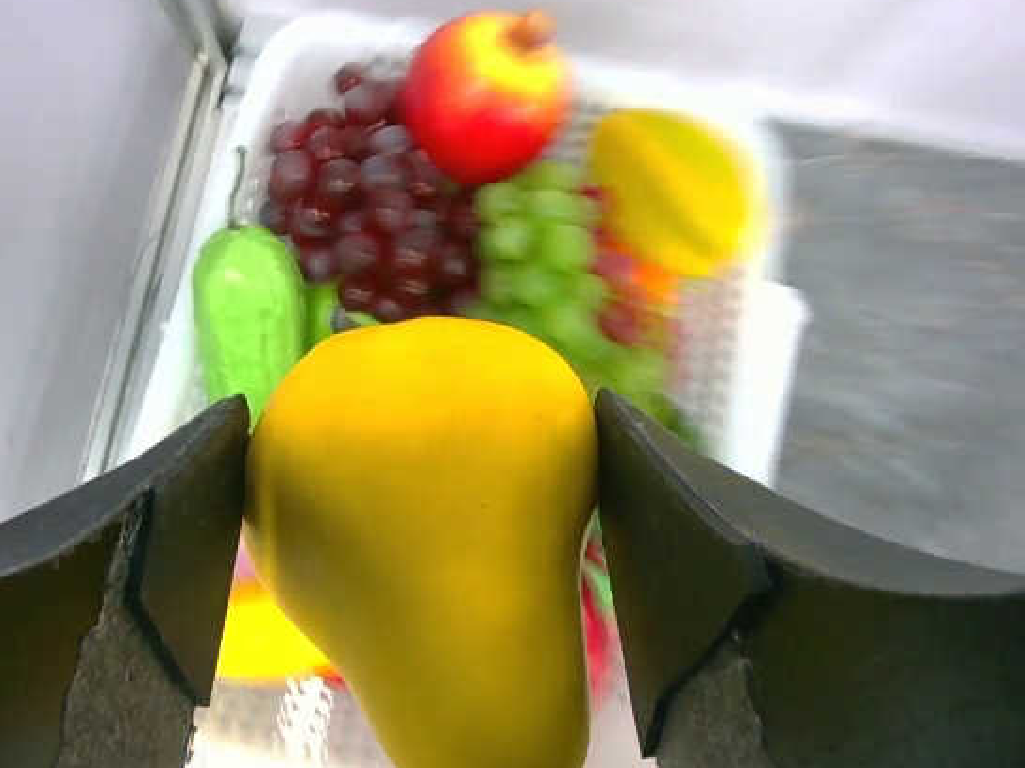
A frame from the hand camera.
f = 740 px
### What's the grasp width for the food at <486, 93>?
7.4 centimeters

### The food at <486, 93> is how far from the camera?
30.9 centimeters

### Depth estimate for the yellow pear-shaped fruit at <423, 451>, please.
11.7 centimeters

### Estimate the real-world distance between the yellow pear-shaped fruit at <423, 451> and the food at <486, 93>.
22.5 centimeters

